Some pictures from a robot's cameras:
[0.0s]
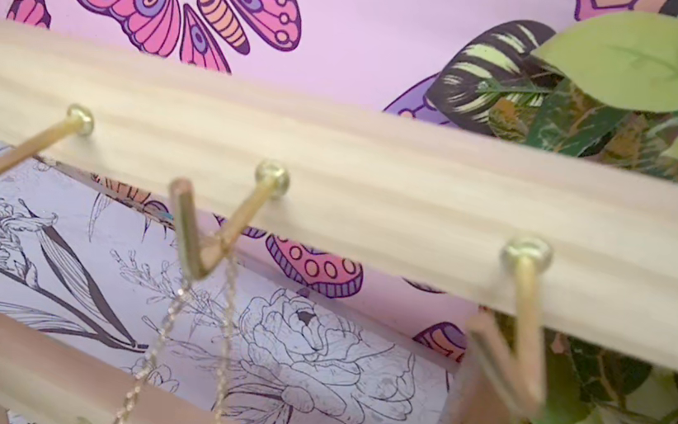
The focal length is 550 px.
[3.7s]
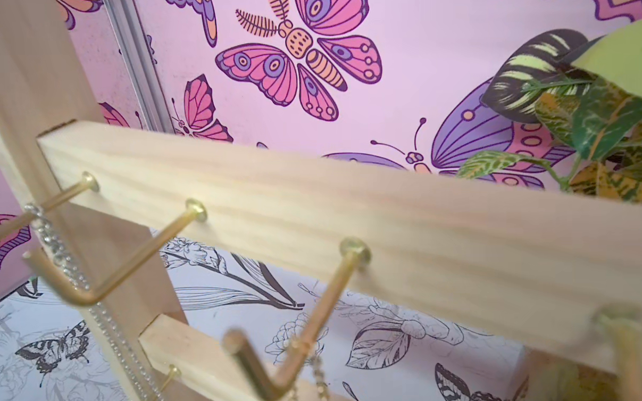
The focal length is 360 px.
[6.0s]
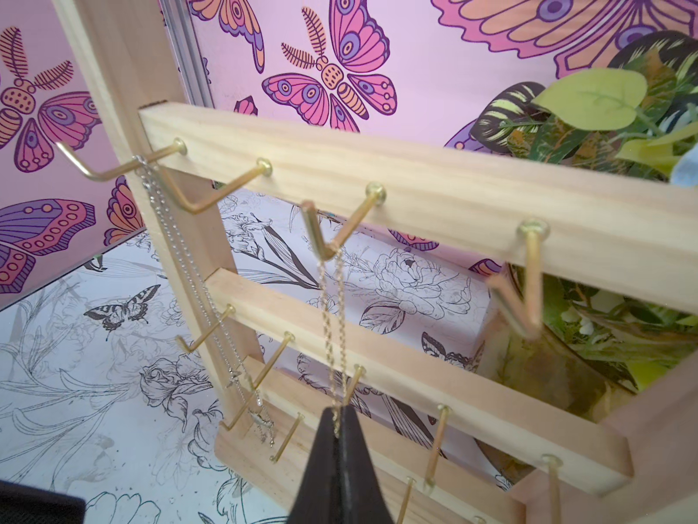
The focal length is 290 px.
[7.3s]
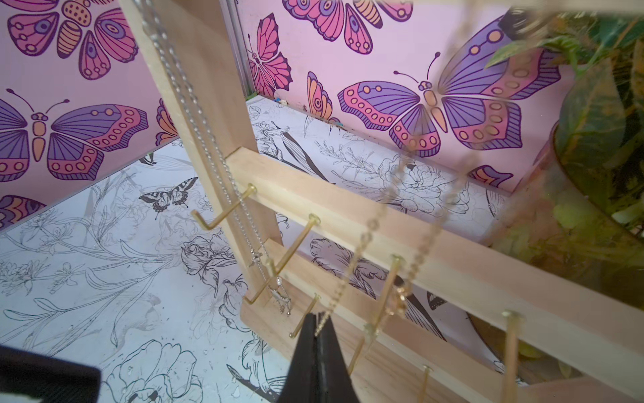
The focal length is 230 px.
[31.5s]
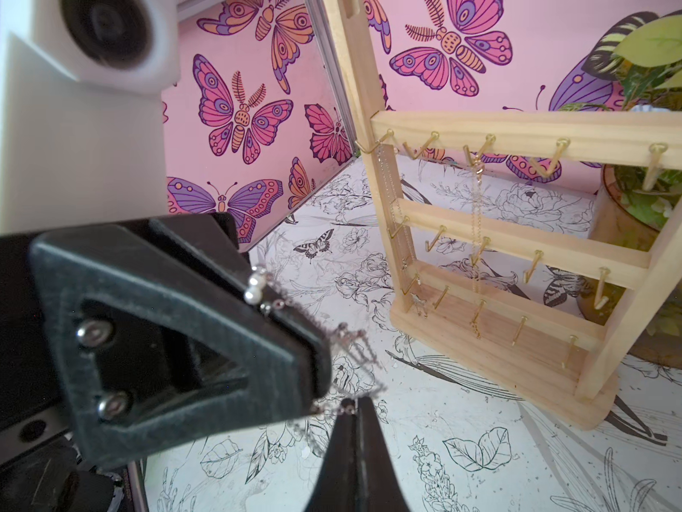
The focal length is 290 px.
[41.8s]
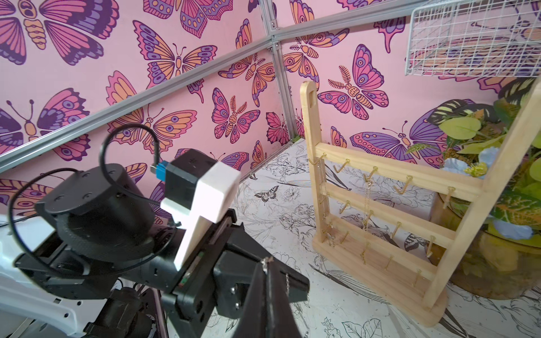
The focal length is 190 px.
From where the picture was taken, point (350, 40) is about 51.8 cm away.
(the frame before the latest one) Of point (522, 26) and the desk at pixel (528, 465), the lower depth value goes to the desk at pixel (528, 465).
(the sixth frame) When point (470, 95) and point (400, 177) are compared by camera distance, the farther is point (470, 95).
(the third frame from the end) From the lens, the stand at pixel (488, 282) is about 7.4 cm away.
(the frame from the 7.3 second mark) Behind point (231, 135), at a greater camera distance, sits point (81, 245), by 19.2 cm.
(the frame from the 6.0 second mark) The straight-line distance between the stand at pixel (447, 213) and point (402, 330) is 30.0 cm.
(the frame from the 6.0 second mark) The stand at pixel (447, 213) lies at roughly 7.9 cm from the camera.
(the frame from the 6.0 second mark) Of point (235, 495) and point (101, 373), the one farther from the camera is point (101, 373).
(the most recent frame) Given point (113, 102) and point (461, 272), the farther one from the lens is point (113, 102).
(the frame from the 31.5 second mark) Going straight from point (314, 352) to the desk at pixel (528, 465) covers 32.3 cm.
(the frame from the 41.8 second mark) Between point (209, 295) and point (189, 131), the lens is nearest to point (209, 295).
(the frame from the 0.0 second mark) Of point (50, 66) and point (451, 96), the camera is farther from point (451, 96).
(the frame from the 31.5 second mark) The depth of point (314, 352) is 6.7 cm.
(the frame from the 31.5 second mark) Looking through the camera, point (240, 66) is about 58.4 cm away.
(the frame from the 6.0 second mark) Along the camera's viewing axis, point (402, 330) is 36.2 cm out.
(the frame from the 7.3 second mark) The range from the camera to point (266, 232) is 18.3 cm.
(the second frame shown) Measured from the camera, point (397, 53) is 38.3 cm away.
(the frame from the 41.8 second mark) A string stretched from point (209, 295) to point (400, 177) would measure 25.4 cm.
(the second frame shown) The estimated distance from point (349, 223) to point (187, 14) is 53.3 cm.
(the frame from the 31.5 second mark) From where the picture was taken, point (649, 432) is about 25.5 cm away.
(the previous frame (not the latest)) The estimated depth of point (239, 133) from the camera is 62.8 cm.
